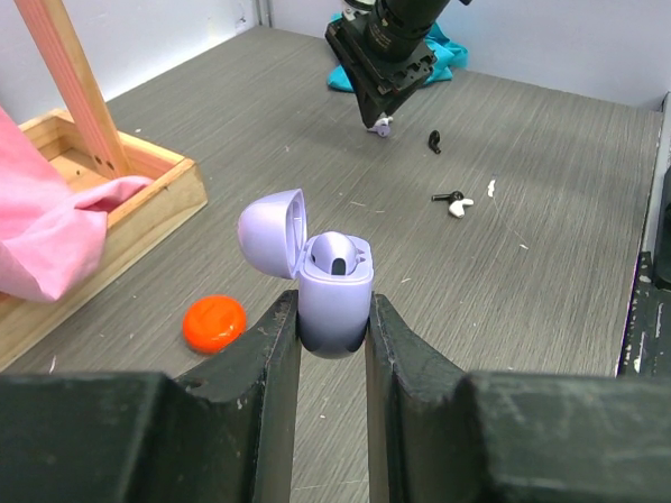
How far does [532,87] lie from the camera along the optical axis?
0.66 meters

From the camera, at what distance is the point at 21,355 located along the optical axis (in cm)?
34.5

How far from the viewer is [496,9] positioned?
0.67 meters

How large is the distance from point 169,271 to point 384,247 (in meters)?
0.20

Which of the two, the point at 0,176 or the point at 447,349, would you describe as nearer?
the point at 447,349

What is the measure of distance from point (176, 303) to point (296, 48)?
56.2 centimetres

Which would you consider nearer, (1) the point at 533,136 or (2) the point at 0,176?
(2) the point at 0,176

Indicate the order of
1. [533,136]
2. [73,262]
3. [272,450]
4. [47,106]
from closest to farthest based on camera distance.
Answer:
[272,450] < [73,262] < [533,136] < [47,106]

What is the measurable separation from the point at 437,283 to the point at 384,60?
23.3cm

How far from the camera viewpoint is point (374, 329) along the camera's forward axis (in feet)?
0.36

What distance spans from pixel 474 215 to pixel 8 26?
59.8 centimetres

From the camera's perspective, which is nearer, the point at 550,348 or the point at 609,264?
the point at 550,348

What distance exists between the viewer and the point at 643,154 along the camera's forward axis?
20.76 inches

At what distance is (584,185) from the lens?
487mm

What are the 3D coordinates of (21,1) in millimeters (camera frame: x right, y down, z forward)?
(-264, -210, 367)

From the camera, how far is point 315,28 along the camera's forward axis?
85.6cm

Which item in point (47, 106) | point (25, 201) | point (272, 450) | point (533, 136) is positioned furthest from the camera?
point (47, 106)

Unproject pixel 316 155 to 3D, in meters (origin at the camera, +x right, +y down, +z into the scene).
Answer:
(-0.022, -0.116, 0.533)

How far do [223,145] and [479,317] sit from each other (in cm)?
37.2

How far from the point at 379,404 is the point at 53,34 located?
1.418 feet

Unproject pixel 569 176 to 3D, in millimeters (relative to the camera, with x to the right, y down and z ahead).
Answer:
(267, -85, 499)

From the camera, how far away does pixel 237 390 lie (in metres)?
0.07

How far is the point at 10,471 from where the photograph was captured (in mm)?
30
